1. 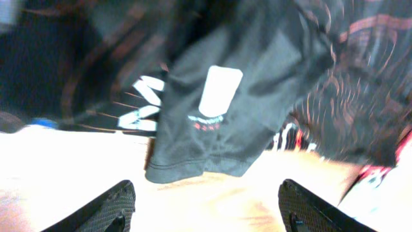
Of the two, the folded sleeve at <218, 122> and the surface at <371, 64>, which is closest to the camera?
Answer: the folded sleeve at <218, 122>
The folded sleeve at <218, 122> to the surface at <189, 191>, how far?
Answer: 3.4 inches
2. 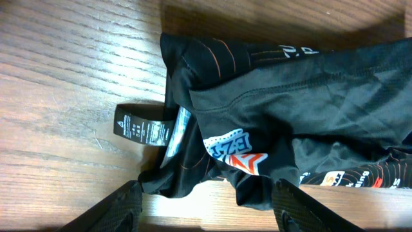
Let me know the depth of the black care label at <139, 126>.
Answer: 6.6 inches
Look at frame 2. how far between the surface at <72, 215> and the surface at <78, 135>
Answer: 4.9 inches
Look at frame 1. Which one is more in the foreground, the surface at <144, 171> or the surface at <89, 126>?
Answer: the surface at <89, 126>
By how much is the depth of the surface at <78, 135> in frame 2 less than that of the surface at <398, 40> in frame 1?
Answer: 4.1 inches
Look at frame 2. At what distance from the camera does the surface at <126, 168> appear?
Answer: 8.1 inches
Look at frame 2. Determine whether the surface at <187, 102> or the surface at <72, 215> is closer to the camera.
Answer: the surface at <187, 102>
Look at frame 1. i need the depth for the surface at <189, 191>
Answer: 8.5 inches
